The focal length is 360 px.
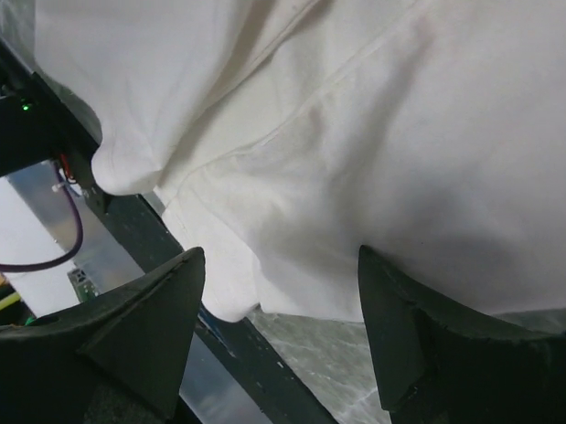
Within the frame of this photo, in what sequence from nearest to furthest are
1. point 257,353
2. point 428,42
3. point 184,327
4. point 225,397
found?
point 428,42 → point 184,327 → point 257,353 → point 225,397

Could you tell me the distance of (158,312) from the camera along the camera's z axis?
10.0 cm

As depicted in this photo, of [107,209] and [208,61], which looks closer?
[208,61]

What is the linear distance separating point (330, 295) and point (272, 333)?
0.341ft

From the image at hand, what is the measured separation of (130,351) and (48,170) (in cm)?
46.1

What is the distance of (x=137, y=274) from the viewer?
419mm

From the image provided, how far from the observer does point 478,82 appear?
0.09 m

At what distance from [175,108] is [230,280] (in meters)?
0.11

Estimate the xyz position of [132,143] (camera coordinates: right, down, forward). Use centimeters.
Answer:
(-8.8, -4.0, 21.2)

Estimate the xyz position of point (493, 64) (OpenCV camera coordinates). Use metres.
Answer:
(0.050, -0.035, 0.083)

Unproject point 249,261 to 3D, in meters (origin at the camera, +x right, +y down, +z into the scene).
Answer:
(-0.019, 0.029, 0.209)

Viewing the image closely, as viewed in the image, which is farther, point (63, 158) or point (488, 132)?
point (63, 158)

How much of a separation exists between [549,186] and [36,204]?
0.80m

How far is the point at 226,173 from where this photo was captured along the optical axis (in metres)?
0.18

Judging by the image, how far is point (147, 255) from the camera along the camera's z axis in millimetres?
354

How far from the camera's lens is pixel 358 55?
0.348ft

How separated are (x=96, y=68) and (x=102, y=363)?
211 millimetres

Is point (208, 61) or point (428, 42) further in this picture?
point (208, 61)

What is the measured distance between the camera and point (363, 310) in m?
0.14

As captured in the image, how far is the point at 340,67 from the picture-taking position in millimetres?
113

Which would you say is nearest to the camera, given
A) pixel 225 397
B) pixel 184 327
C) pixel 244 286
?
pixel 184 327

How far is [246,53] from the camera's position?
136mm

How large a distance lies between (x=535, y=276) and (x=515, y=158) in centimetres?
3.8
